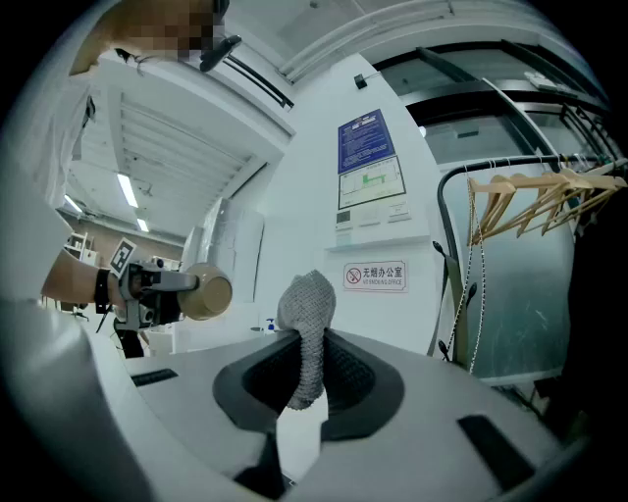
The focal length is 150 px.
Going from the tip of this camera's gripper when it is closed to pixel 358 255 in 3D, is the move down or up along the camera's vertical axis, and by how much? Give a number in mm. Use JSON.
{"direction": "up", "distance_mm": 38}

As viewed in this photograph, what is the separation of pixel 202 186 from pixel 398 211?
2900 mm

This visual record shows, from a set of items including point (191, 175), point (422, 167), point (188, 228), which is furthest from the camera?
point (188, 228)

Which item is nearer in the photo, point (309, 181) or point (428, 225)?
point (428, 225)

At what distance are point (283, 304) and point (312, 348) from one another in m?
0.037

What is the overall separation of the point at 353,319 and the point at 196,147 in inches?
96.46

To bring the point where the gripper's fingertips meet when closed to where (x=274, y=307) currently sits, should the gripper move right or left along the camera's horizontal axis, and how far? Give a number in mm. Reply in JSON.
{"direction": "left", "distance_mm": 235}

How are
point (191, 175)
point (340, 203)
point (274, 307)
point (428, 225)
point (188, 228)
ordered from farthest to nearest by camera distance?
point (188, 228) → point (191, 175) → point (274, 307) → point (340, 203) → point (428, 225)

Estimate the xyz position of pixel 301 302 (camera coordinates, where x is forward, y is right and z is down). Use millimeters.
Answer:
(97, -9, 35)

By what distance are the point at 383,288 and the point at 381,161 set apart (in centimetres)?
55.6

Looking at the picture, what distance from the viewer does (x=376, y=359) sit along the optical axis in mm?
62

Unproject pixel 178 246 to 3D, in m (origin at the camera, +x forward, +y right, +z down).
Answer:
(3.097, -3.612, -0.139)

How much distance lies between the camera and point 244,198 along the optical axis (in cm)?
169.1

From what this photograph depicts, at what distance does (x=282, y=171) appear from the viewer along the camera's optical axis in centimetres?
121.5

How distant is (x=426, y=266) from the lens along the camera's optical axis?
16.83 inches

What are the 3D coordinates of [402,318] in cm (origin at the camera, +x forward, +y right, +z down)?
(43.4, 30.1, 22.6)

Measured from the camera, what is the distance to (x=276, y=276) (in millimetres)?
899

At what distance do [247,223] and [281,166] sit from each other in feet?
2.191

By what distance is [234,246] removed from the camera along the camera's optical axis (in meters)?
0.923

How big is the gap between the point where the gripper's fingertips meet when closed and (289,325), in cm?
1.5

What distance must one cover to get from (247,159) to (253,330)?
2.023m

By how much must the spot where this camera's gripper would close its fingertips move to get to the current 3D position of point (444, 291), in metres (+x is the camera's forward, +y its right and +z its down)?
(0.244, 0.395, 0.067)

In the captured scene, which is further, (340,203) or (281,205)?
(281,205)

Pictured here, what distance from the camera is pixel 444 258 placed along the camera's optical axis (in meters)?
0.342

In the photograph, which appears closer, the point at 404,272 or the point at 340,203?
the point at 404,272

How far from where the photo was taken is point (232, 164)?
68.28 inches

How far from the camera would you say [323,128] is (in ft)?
3.261
